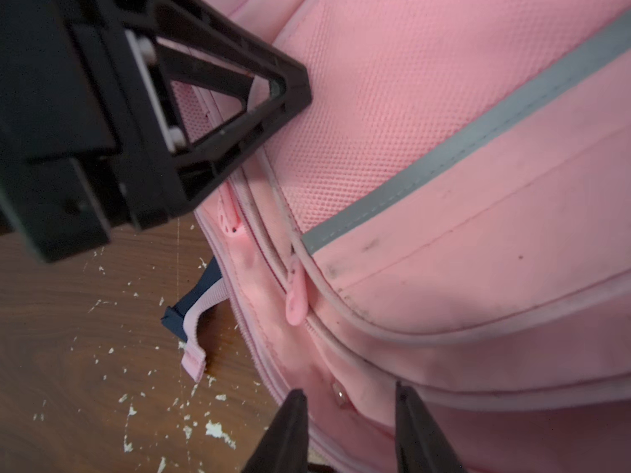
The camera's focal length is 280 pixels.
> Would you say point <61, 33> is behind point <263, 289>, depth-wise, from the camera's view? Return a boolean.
false
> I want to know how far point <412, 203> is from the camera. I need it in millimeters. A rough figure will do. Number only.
117
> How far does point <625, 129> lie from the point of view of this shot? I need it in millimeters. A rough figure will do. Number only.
83
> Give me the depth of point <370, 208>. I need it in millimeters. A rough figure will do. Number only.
127
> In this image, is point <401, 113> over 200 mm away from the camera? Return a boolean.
false
